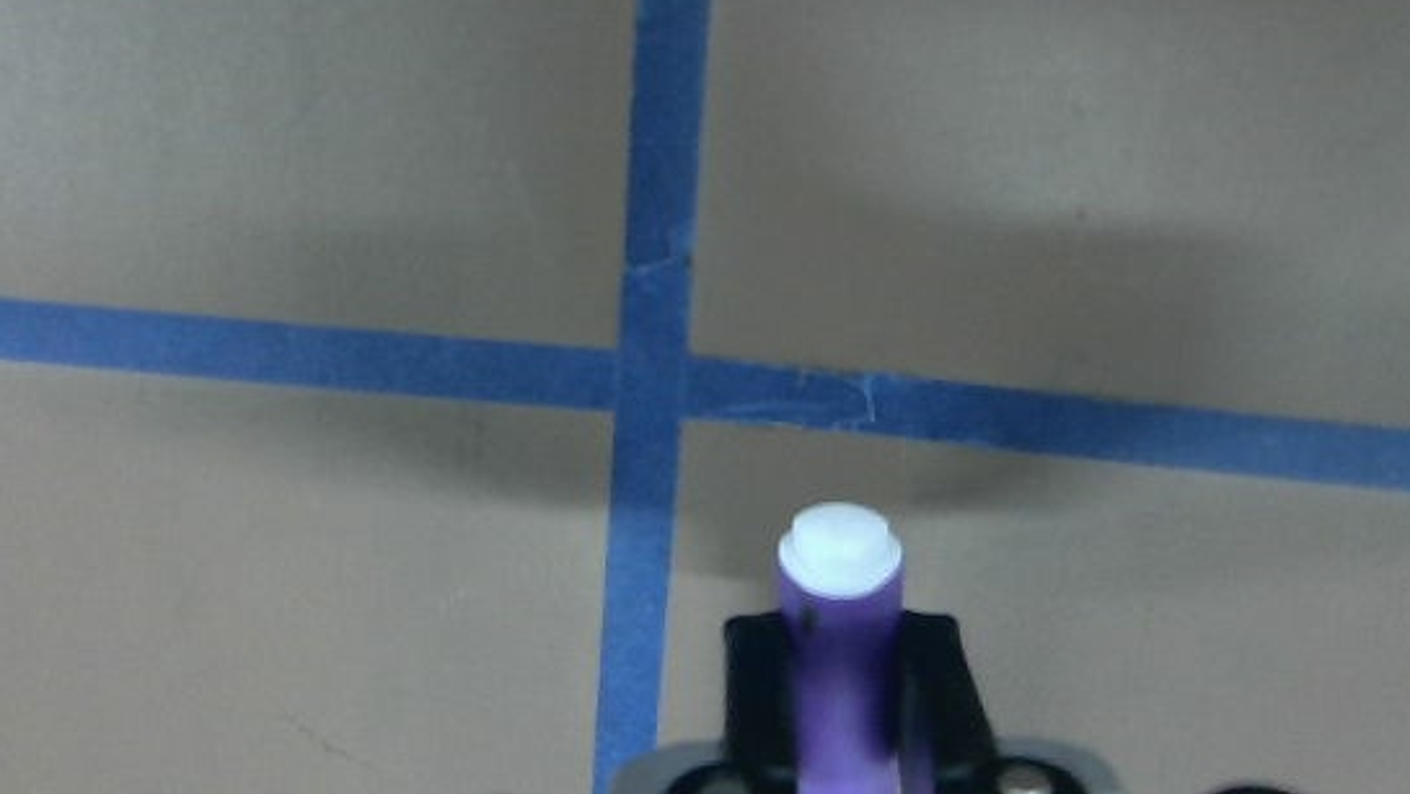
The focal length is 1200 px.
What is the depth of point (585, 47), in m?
0.163
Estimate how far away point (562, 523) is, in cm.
18.5
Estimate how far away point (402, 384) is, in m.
0.180
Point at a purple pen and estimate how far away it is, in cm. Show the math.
Pixel: (839, 554)
Edge pixels: (792, 689), (893, 689)
Size in the image = 893 - 792 = 101 px
True size ~ 1.2 cm
Distance from the camera = focal length * true size / size in the image = 1200 * 1.2 / 101 = 14.3 cm
